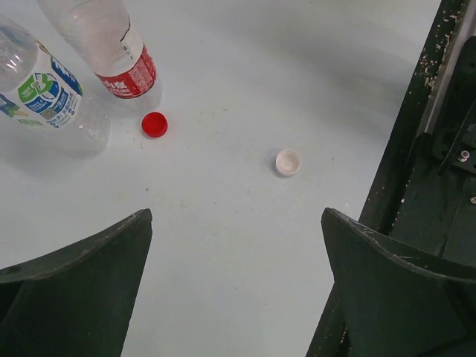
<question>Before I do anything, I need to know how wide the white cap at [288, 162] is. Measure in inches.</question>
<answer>1.3 in or so.</answer>
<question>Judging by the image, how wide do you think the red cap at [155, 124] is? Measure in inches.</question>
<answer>Around 1.3 in, I'd say.</answer>
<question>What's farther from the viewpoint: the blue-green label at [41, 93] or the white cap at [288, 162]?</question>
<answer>It would be the white cap.</answer>
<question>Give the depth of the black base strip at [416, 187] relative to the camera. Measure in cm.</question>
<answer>Roughly 35.1 cm.</answer>
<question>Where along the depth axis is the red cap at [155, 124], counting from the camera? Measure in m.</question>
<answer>It's 0.376 m away.</answer>
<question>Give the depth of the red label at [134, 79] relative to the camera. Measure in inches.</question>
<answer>Close to 12.6 in.</answer>
